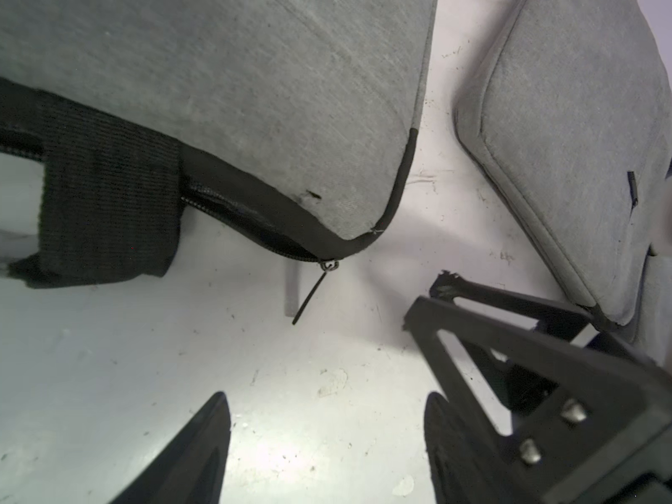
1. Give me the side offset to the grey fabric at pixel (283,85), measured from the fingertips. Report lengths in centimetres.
Roughly 2.1 centimetres left.
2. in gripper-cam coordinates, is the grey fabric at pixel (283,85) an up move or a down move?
Nudge it up.
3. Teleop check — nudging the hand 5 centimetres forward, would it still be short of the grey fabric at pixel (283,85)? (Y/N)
Y.
